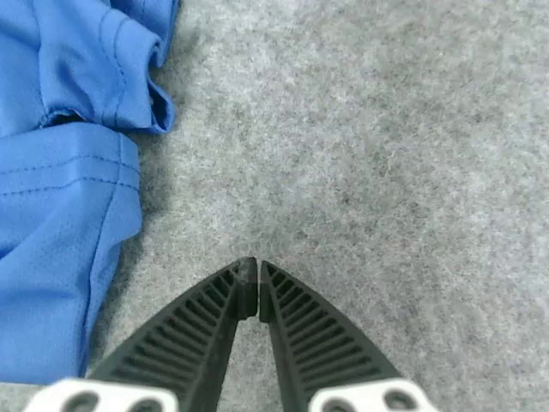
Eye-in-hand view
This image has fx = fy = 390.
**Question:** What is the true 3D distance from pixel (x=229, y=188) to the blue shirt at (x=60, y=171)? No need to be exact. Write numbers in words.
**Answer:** Five centimetres.

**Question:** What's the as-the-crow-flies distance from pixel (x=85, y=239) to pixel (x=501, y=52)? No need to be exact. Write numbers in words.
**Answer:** Sixteen centimetres.

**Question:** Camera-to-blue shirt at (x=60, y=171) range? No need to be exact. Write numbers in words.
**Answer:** Twelve centimetres.

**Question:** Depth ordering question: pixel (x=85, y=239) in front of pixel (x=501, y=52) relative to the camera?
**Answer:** Yes.

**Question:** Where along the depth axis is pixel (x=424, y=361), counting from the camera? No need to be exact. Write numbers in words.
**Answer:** Thirteen centimetres.

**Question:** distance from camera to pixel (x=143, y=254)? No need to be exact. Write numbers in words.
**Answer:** Fourteen centimetres.

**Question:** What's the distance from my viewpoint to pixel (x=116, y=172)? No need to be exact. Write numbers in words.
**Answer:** Twelve centimetres.

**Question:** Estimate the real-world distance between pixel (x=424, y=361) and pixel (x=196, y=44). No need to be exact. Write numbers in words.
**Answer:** Fourteen centimetres.

